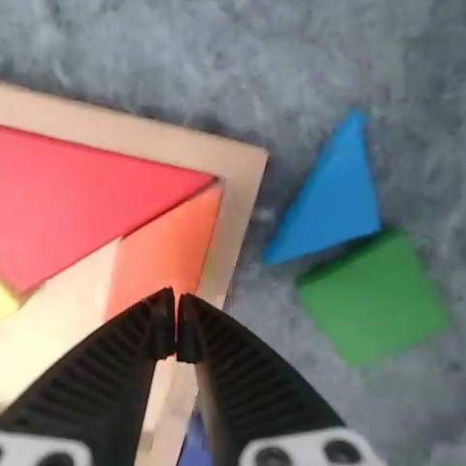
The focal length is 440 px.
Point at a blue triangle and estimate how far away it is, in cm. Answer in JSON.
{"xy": [332, 200], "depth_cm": 12.1}
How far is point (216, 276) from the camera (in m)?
0.130
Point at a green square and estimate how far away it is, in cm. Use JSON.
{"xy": [373, 296], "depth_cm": 13.4}
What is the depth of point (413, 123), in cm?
12.1
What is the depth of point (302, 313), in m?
0.142
